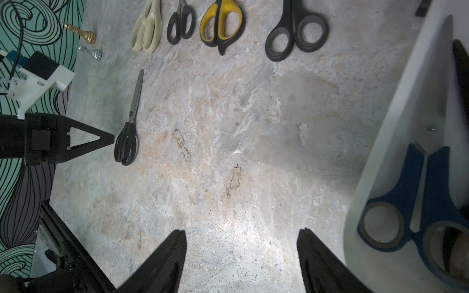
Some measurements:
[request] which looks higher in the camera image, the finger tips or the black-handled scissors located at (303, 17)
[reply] the black-handled scissors located at (303, 17)
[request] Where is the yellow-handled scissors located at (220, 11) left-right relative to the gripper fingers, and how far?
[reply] left 1.0 inches
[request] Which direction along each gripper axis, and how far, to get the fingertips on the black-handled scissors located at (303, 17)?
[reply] right 2.6 inches / up 4.8 inches / forward 5.6 inches
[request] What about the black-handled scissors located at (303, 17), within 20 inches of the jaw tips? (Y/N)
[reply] Y
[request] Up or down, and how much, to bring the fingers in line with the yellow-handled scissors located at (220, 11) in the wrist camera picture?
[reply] up 5.4 inches
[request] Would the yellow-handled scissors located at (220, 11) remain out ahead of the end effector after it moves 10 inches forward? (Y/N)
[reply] N
